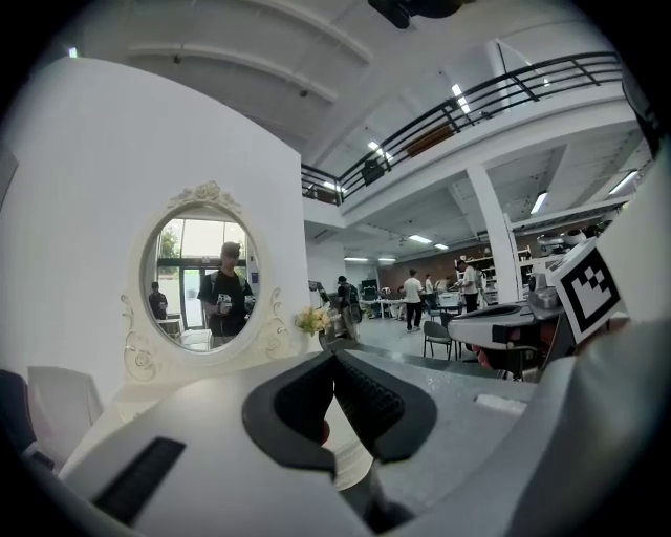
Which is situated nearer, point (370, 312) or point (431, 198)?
point (431, 198)

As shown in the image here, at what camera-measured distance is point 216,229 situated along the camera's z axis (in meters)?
0.552

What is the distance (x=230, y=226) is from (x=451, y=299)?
15.145 feet

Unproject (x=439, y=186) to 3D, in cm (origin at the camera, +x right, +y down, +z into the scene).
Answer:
(144.9, -115.9, 182.5)

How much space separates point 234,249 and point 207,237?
12.2 centimetres

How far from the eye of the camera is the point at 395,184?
2229mm

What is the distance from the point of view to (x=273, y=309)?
0.625 m

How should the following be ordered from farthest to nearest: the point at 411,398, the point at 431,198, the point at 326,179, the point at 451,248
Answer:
the point at 451,248, the point at 326,179, the point at 431,198, the point at 411,398

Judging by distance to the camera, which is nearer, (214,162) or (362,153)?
(214,162)

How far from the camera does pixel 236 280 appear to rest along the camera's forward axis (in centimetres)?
57.8

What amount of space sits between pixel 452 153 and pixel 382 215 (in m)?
1.525

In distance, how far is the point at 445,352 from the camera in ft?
7.722

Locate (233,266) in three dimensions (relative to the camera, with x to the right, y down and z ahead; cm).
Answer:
(-41.4, -1.0, 57.9)

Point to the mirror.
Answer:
(204,278)

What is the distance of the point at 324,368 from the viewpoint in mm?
91

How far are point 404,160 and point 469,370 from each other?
3365 millimetres

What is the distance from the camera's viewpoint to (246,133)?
65.2 centimetres

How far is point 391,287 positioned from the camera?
5.317 metres
